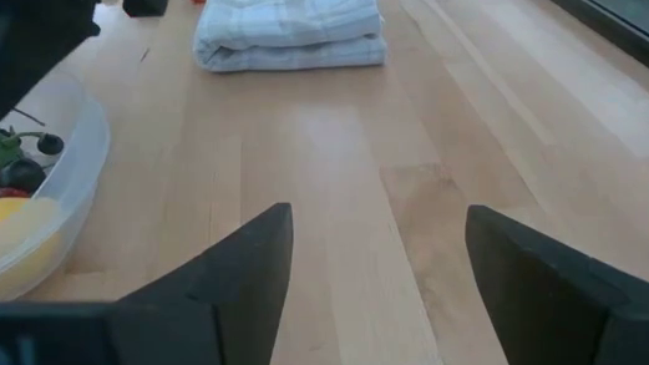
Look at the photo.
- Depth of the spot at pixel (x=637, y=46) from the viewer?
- Maybe 369 millimeters.
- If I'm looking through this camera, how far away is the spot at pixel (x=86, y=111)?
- 246 millimeters or so.
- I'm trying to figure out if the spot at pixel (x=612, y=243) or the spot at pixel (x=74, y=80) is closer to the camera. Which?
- That would be the spot at pixel (x=612, y=243).
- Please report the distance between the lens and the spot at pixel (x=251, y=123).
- Depth: 315 millimeters.
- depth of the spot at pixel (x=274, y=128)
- 310 millimeters from the camera.
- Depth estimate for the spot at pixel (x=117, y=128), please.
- About 314 millimeters.
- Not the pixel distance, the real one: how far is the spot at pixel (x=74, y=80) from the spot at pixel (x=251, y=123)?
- It comes to 121 millimeters.
